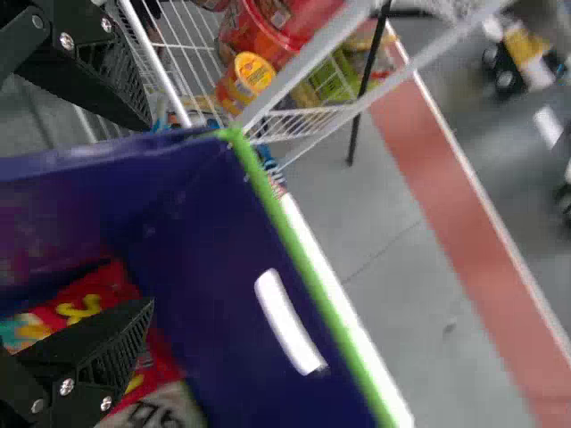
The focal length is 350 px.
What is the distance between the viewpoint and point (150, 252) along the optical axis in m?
0.443

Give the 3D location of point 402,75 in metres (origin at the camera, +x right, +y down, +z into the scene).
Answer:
(0.169, -0.204, 0.522)

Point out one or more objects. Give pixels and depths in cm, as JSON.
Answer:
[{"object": "red bag", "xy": [158, 361], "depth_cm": 46.4}]

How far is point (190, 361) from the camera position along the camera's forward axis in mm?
465

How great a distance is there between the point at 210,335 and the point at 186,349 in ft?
0.212

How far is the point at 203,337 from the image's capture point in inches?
17.07

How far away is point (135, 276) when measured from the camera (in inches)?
18.79

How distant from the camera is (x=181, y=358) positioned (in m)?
0.475

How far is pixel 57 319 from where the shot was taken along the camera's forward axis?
0.393m

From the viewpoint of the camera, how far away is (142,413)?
16.90 inches

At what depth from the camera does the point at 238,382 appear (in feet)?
1.376

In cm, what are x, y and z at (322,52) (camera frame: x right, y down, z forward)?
(2.9, -14.3, 31.2)
